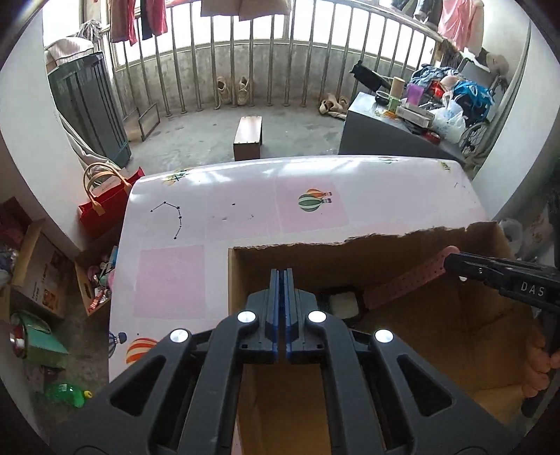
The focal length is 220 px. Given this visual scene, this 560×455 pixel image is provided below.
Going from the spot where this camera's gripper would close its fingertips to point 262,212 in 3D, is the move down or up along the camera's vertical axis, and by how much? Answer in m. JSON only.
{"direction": "up", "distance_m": 0.049}

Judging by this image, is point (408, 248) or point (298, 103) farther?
point (298, 103)

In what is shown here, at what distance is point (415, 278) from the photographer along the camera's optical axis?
0.187 meters

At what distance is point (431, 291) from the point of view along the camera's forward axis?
0.725 feet

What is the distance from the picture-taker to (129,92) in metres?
1.229

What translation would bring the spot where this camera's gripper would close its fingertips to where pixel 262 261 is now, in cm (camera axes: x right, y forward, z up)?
(-1.4, 2.5, 0.7)

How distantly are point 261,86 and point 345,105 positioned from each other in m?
0.712

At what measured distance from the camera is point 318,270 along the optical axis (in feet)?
0.598

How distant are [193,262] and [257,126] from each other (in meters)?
0.929

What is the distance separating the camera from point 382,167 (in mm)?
371

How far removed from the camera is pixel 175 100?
4.693 feet

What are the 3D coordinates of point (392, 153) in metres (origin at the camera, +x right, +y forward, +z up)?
(0.448, 0.754, 0.285)

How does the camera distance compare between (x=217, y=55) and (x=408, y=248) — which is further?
(x=217, y=55)

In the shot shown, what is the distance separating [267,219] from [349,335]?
22.9 cm

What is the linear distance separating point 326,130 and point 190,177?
1.296 m

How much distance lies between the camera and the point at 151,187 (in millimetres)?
304

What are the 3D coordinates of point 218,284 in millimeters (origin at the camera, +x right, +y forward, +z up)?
(-71, 228, -68)

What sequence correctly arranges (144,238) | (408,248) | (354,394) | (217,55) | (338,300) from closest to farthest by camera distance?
(354,394) → (408,248) → (338,300) → (144,238) → (217,55)

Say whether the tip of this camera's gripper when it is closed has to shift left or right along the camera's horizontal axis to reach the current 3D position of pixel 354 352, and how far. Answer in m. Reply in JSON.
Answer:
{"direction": "right", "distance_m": 0.024}

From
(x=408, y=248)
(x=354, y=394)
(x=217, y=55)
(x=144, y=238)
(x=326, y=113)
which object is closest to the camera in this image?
(x=354, y=394)

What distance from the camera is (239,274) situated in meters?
0.146

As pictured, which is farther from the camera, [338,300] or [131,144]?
[131,144]

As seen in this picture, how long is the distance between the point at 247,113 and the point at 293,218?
1497 millimetres

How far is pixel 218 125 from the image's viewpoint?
1.366 meters

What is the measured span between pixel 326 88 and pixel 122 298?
1.894m

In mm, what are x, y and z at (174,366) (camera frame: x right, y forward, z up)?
(-34, 50, -45)

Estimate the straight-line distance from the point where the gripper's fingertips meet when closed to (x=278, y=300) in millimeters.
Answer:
33
